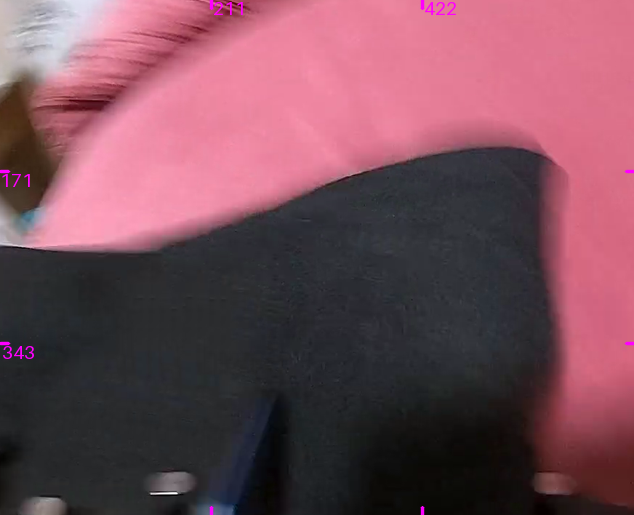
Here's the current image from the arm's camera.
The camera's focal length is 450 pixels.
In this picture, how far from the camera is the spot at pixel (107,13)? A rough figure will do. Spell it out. Seven hundred four millimetres
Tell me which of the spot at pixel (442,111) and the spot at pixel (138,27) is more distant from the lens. The spot at pixel (138,27)
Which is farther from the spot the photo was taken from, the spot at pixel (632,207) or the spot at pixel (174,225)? The spot at pixel (174,225)
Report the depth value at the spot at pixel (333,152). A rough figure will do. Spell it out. Two hundred fifty-six millimetres
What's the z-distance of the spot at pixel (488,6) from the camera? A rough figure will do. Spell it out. Two hundred eighty-six millimetres
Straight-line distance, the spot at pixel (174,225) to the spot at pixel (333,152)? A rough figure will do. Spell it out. One hundred twenty-four millimetres
